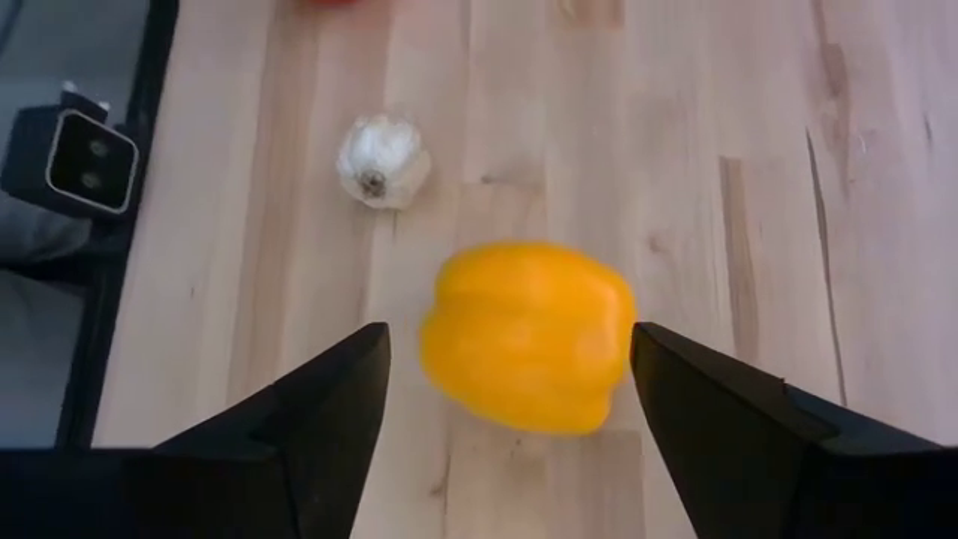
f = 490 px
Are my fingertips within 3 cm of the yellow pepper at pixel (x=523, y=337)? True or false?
False.
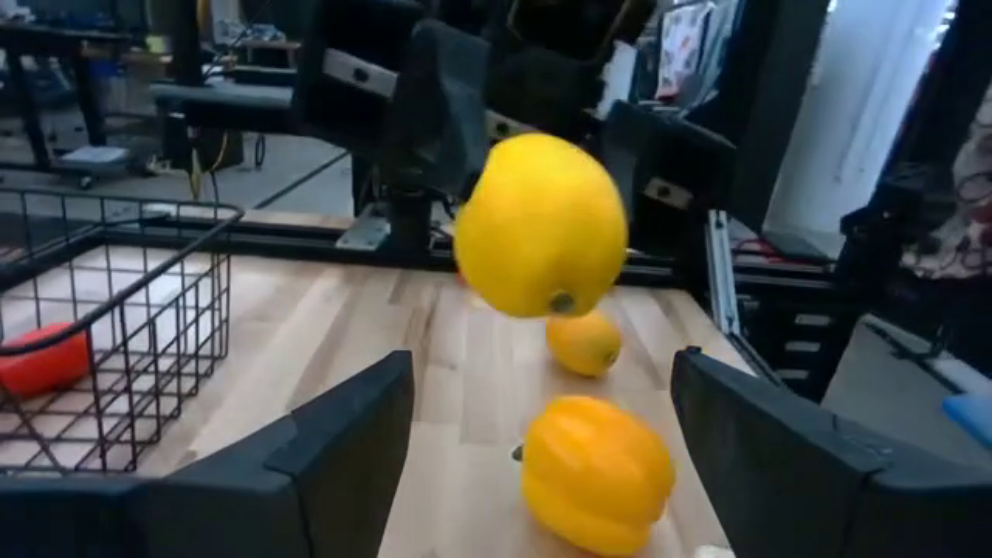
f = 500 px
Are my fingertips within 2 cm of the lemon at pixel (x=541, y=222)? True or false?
False.
